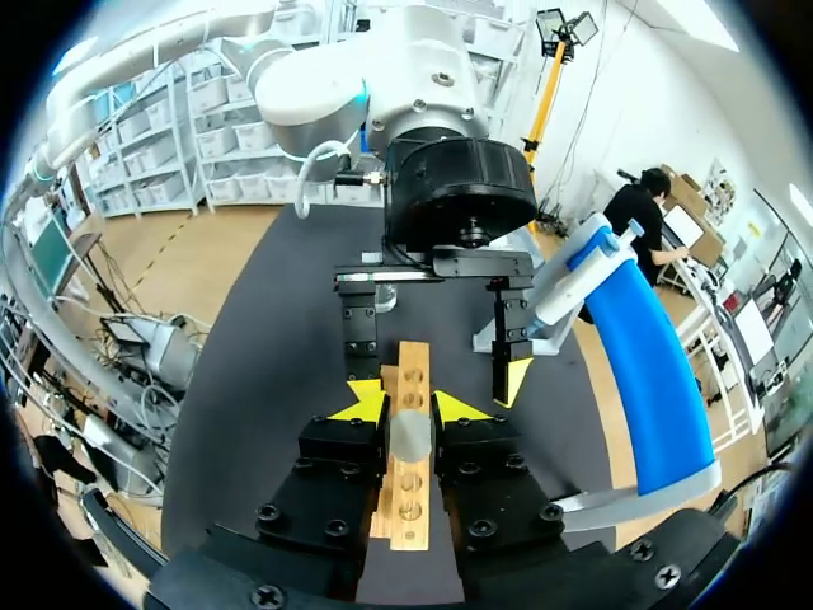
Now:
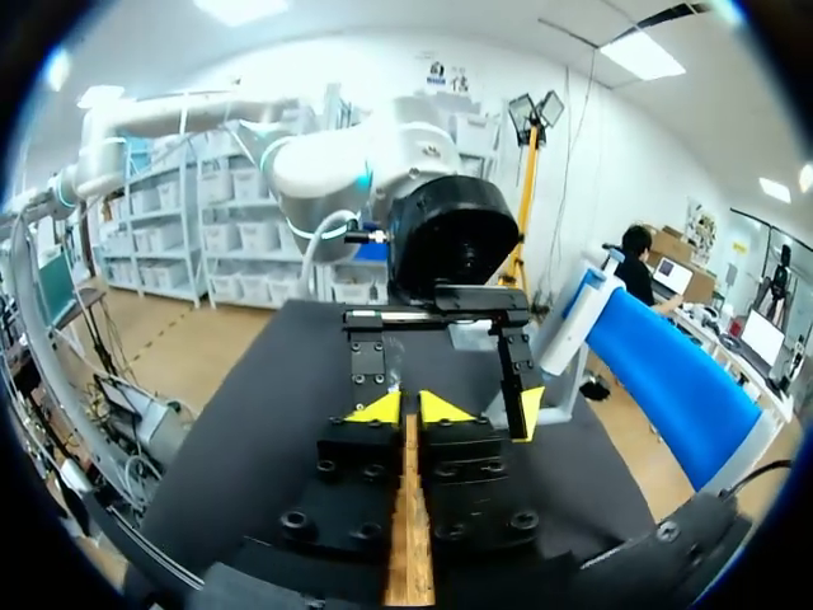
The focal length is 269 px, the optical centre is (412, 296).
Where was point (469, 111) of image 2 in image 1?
[491, 14]
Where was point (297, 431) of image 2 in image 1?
[298, 350]
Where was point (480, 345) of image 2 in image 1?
hidden
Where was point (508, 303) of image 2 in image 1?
[511, 268]
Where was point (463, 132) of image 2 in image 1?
[481, 33]
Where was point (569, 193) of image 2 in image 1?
[591, 112]
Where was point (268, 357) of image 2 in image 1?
[267, 272]
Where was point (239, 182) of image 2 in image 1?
[232, 85]
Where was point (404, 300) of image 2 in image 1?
[400, 258]
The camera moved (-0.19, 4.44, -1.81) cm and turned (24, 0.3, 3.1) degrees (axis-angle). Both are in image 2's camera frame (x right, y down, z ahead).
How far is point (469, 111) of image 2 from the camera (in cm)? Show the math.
Same point in image 1: (491, 14)
Lens distortion: too large to triangulate
Depth ≈ 185.7 cm
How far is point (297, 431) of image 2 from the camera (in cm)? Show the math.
Same point in image 1: (298, 350)
Lens distortion: too large to triangulate
Depth ≈ 33.3 cm
